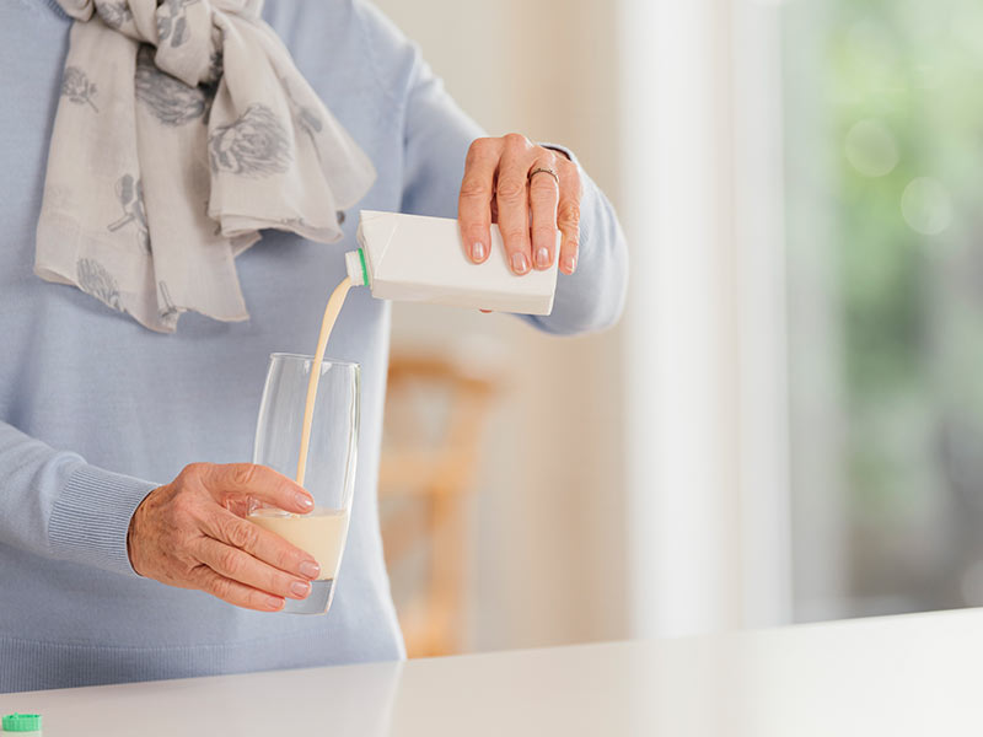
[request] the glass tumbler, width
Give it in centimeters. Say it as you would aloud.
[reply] Six centimetres.
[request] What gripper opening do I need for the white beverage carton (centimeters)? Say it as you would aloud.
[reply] Five centimetres.
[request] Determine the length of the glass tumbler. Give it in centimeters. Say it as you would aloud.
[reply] Sixteen centimetres.
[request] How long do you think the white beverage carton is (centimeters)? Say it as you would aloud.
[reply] Thirteen centimetres.
